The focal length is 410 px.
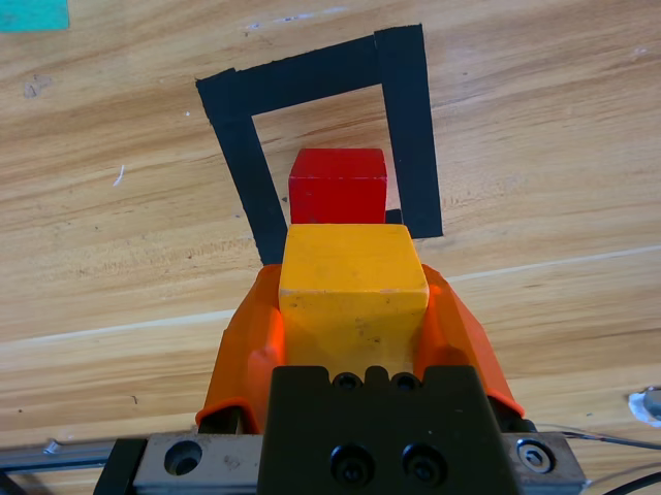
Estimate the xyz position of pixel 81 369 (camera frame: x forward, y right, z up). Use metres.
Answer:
(0.294, -0.183, -0.083)

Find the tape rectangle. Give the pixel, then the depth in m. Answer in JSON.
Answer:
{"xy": [402, 114], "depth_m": 0.186}

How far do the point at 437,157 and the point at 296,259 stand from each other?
107 mm

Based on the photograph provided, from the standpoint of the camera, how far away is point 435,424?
0.229 ft

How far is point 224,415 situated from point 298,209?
97 mm

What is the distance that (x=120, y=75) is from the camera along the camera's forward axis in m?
0.185

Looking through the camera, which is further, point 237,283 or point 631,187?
point 237,283

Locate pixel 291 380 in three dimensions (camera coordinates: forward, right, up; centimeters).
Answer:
(8.2, -0.8, -2.5)

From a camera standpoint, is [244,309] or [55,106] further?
[55,106]

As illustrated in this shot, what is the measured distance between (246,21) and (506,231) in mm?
161

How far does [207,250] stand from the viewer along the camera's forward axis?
0.760ft

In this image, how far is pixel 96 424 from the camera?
32.7 centimetres

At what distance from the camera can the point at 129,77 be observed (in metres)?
0.185

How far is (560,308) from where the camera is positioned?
9.33 inches

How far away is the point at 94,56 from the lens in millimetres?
181

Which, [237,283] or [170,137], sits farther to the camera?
[237,283]

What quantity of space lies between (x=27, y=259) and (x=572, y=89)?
0.308 meters

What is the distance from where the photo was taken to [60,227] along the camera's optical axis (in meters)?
0.230

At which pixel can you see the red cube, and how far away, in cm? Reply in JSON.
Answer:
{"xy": [338, 186], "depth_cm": 16.2}
